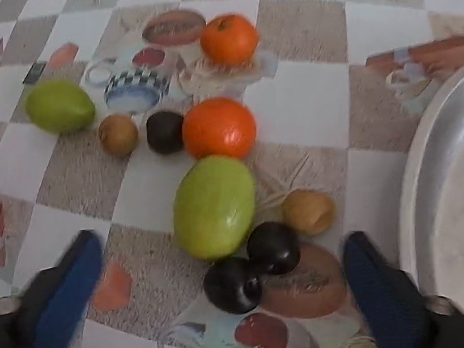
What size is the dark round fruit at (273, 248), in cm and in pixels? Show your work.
True span ≈ 2.4 cm
Edges: (246, 248), (298, 248)
Span in the image = 298 - 246 = 52 px
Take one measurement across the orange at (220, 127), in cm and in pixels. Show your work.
True span ≈ 3.9 cm
Edges: (182, 129), (255, 127)
Span in the image = sqrt((255 - 182)^2 + (129 - 127)^2) = 73 px
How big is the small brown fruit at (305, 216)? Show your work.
True span ≈ 2.1 cm
Edges: (301, 232), (314, 190)
Span in the image = sqrt((314 - 301)^2 + (232 - 190)^2) = 44 px
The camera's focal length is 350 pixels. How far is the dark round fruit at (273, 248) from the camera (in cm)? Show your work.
Distance from the camera = focal length * true span / span in the image = 350 * 2.4 / 52 = 16.2 cm
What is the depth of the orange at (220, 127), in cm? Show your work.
Distance from the camera = focal length * true span / span in the image = 350 * 3.9 / 73 = 18.7 cm
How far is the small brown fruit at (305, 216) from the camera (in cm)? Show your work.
Distance from the camera = focal length * true span / span in the image = 350 * 2.1 / 44 = 16.7 cm
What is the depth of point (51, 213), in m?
0.211
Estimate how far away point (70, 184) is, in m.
0.218
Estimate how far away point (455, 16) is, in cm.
21.2
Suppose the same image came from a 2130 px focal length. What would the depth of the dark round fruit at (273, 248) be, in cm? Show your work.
Distance from the camera = focal length * true span / span in the image = 2130 * 2.4 / 52 = 98.3 cm
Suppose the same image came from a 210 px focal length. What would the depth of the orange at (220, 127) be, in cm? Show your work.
Distance from the camera = focal length * true span / span in the image = 210 * 3.9 / 73 = 11.2 cm
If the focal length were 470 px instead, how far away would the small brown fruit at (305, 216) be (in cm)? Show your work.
Distance from the camera = focal length * true span / span in the image = 470 * 2.1 / 44 = 22.4 cm
